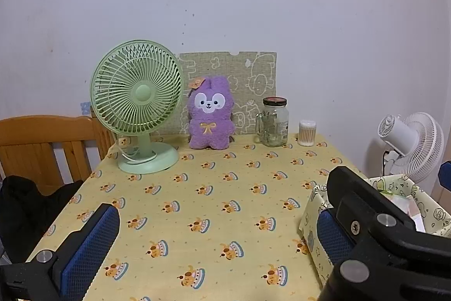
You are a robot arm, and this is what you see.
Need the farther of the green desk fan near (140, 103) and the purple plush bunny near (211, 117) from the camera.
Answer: the purple plush bunny
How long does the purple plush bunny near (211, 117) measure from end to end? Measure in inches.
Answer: 9.1 inches
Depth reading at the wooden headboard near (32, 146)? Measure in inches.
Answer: 30.6 inches
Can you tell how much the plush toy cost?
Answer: No, I can't tell its price from what I see.
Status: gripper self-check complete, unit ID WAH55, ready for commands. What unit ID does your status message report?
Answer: My unit ID is WAH55.
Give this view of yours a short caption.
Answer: Fan and plush toy on a patterned table
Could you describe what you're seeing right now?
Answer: I see a table with a yellow patterned cloth holding a green fan, a purple plush toy, a glass jar and a small white container, with a white fan off to the right and my gripper in the foreground.
